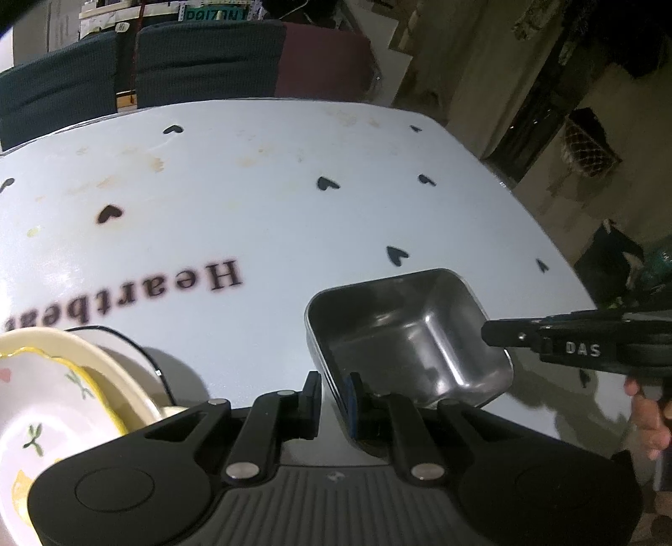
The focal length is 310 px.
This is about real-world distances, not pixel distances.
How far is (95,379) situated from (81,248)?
6.48 inches

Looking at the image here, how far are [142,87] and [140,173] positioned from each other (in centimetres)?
54.1

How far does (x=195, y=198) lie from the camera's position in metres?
0.269

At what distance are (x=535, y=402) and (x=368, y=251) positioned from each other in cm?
22.4

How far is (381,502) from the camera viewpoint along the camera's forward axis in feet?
0.165

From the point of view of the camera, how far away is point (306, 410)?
0.101 meters

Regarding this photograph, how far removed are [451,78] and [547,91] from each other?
0.929m

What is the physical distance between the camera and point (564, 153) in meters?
1.216

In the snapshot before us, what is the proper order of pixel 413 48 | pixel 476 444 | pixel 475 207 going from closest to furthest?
pixel 476 444
pixel 475 207
pixel 413 48

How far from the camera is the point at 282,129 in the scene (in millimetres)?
381

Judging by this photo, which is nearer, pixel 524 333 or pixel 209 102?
pixel 524 333

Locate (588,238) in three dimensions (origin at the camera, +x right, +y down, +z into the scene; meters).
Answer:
(1.683, -0.456, 1.555)

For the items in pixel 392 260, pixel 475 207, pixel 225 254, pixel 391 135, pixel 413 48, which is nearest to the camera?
pixel 225 254

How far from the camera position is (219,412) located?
0.280 ft

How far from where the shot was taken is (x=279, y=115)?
1.328 ft

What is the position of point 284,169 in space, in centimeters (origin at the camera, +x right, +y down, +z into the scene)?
(-5.9, -15.7, 32.9)

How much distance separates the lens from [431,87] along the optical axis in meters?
2.304

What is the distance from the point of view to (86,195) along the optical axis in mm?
236

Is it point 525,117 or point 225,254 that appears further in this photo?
point 525,117

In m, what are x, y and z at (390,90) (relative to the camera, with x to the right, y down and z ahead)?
(0.414, -1.643, 1.949)

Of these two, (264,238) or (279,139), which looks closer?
(264,238)

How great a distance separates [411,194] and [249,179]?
0.650ft

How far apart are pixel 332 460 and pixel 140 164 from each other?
35.3 centimetres
